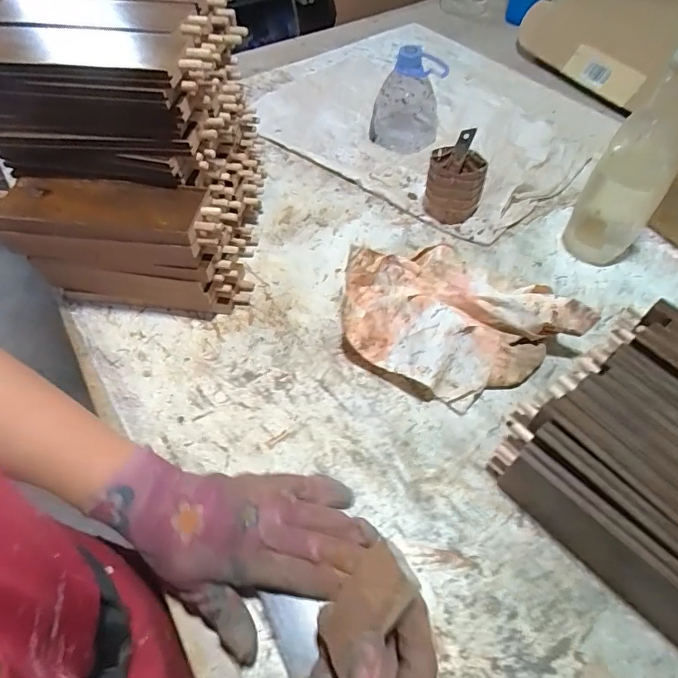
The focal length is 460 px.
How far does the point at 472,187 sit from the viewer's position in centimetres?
52.5

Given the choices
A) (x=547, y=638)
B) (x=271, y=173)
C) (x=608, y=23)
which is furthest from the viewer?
(x=608, y=23)

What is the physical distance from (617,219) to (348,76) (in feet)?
1.904

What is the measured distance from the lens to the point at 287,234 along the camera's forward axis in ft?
1.909

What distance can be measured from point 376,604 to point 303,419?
196 millimetres

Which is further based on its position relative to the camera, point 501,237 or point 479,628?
point 501,237

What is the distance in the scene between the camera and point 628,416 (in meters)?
0.351

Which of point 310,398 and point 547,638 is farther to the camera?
point 310,398

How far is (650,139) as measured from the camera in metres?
0.431

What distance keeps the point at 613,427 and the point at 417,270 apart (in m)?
0.235

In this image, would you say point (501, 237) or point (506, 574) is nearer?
point (506, 574)

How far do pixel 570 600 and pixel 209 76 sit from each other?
55.3 centimetres

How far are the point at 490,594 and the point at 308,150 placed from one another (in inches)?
24.35

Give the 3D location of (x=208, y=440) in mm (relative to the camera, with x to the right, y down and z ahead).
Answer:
(-117, 91, 413)

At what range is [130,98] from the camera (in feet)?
1.235

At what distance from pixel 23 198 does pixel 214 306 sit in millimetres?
195

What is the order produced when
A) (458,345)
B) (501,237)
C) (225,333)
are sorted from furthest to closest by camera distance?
1. (501,237)
2. (225,333)
3. (458,345)

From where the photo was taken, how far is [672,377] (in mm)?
373

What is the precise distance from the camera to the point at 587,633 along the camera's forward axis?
32.3 cm

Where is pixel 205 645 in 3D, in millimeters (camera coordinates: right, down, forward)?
(-94, 215, 324)

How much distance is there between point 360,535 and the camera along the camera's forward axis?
0.341 metres

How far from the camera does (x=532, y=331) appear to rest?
1.418 ft

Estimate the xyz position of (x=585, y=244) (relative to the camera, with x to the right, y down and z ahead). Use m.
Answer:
(0.285, -0.110, 0.521)
